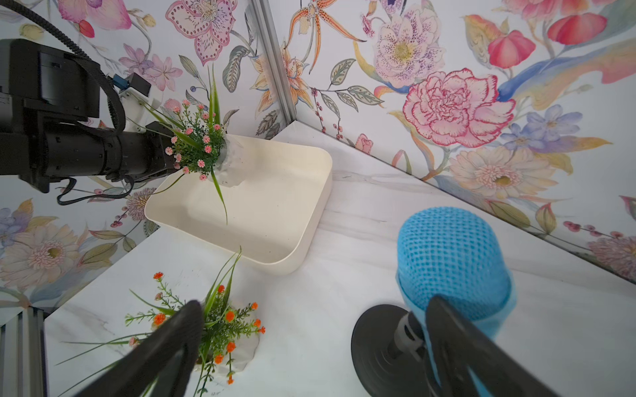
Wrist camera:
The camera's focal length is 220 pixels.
the spot at pixel (533, 330) depth estimate	30.0 centimeters
the spot at pixel (254, 62) distance from viewpoint	55.9 centimeters
foreground pick, the spot at pixel (138, 106) vs the spot at pixel (383, 131)	the spot at pixel (138, 106)
the spot at pixel (421, 281) distance to camera	9.8 centimeters
the spot at pixel (157, 131) distance to camera	31.1 centimeters
the spot at pixel (172, 73) depth (from camera)	45.2 centimeters
the spot at pixel (254, 62) / the spot at pixel (383, 131) distance	35.7 centimeters
